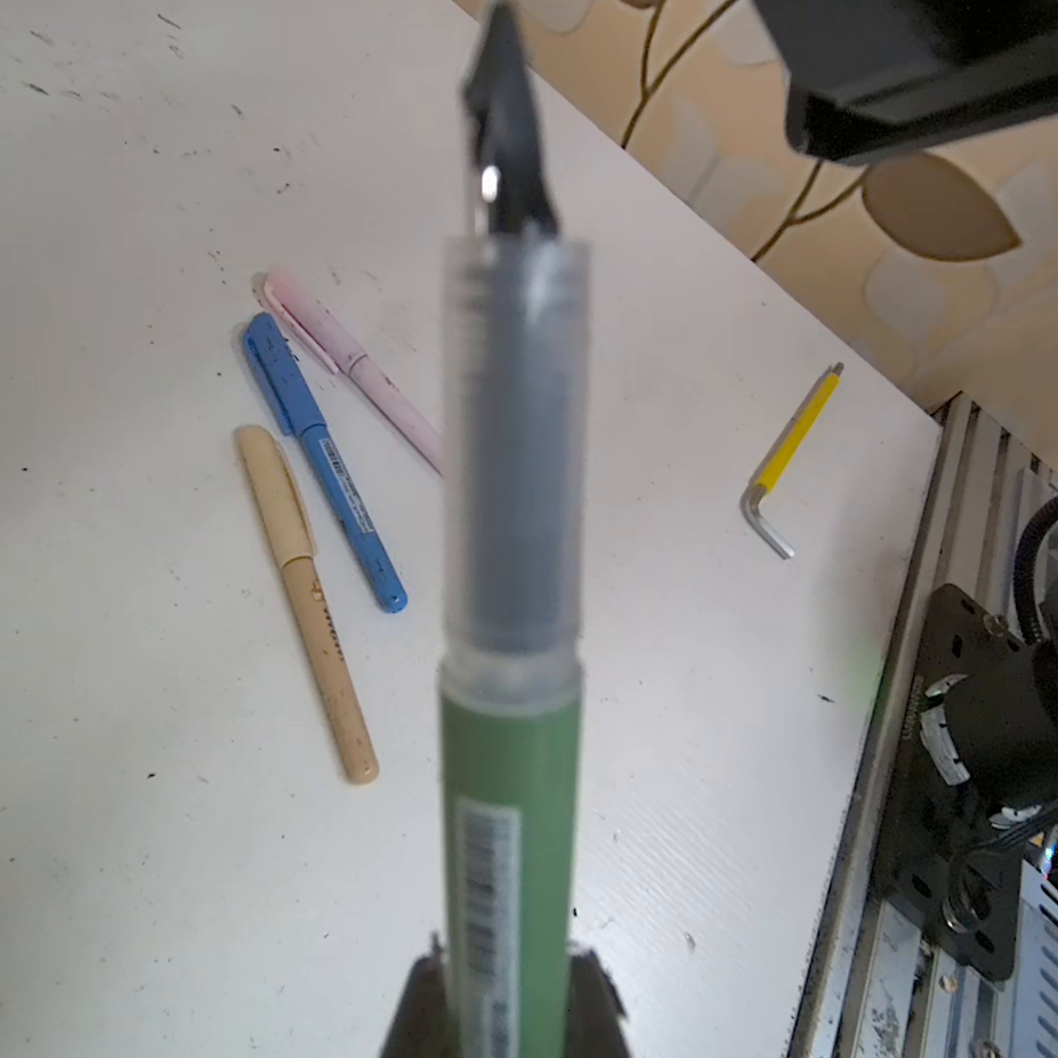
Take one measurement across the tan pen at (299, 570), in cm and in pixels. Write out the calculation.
Actual size ≈ 13.8 cm
Edge pixels: (254, 426), (366, 782)
Size in pixels = √((366 - 254)² + (782 - 426)²) = 373 px
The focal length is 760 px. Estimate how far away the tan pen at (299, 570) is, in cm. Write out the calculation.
Depth = focal length × actual size / size in pixels = 760 × 13.8 / 373 = 28.1 cm
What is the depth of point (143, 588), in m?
0.265
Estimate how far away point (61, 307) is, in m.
0.303
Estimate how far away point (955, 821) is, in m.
0.351
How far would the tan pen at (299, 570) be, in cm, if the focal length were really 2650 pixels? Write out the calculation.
Depth = focal length × actual size / size in pixels = 2650 × 13.8 / 373 = 98.0 cm
